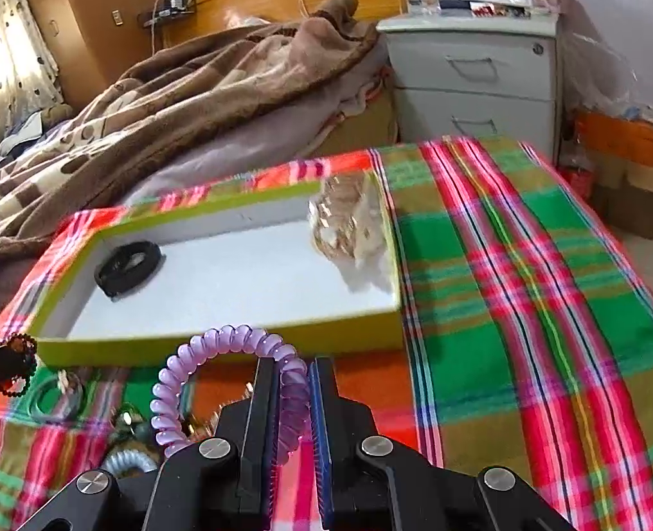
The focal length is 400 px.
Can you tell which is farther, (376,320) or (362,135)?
(362,135)

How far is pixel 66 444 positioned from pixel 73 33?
2.159m

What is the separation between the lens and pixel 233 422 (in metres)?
0.086

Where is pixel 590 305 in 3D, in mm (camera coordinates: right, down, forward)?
(162, 23, 202)

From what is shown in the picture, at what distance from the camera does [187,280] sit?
0.299 meters

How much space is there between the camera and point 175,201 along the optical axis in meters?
0.416

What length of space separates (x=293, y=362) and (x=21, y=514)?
8.54 inches

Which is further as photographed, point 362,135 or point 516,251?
point 362,135

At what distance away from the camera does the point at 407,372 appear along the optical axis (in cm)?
20.3

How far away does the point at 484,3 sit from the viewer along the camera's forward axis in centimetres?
73.0

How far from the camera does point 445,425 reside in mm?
174

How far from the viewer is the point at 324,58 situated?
778 millimetres

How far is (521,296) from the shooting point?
0.723ft

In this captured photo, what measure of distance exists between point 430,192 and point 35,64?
2659mm

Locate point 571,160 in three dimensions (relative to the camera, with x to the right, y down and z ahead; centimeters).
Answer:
(63.1, -26.7, 84.9)

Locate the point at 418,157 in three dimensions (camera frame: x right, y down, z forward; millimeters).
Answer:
(93, -108, 379)

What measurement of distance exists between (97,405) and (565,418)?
0.277 m

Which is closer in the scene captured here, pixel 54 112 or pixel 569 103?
pixel 569 103

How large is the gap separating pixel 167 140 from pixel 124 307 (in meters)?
0.416

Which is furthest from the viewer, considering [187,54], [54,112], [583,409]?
[54,112]

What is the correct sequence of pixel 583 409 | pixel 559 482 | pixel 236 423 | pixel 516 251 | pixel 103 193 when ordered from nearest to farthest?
1. pixel 236 423
2. pixel 559 482
3. pixel 583 409
4. pixel 516 251
5. pixel 103 193

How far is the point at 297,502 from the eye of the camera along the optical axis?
159 millimetres

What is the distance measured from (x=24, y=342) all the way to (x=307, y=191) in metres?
0.236
